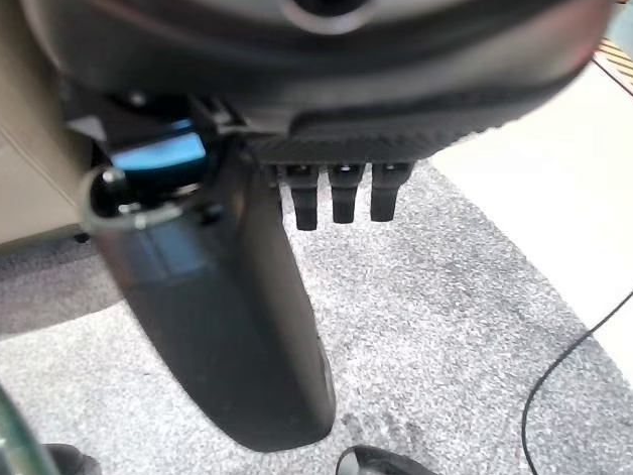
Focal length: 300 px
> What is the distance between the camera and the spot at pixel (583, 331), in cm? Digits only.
41.7
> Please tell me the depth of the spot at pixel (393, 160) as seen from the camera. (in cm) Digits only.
7.9
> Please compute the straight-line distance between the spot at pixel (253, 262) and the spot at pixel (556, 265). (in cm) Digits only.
57.0
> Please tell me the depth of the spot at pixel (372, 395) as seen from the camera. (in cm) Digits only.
38.2
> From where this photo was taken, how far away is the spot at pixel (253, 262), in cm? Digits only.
6.5
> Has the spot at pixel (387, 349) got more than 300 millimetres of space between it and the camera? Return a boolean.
True
